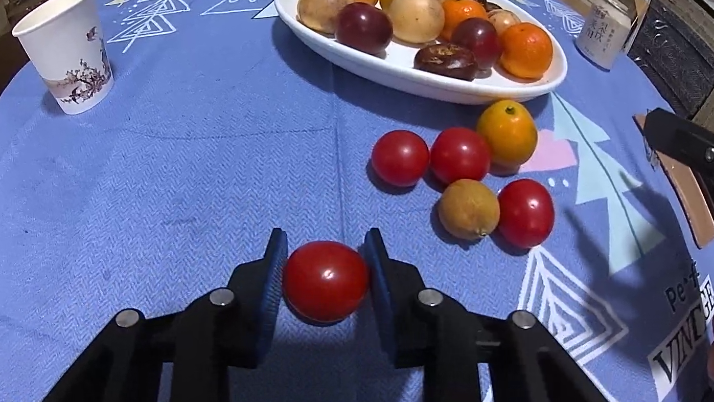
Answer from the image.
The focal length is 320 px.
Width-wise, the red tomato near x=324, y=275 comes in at 0.029 m.
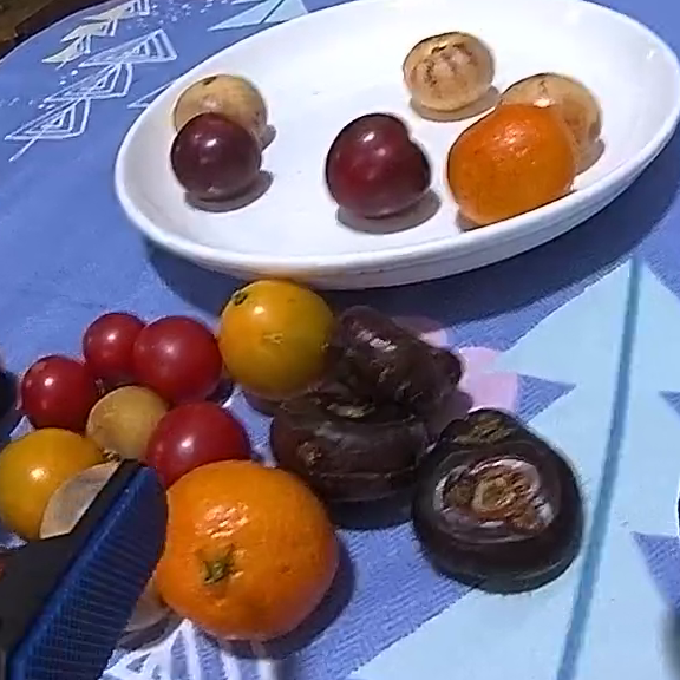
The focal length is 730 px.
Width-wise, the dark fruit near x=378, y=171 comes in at 0.037 m.
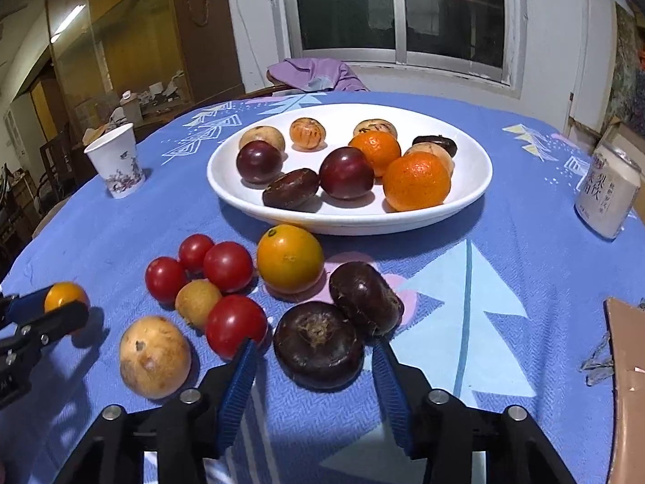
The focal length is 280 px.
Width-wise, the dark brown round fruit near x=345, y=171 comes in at 0.037 m.
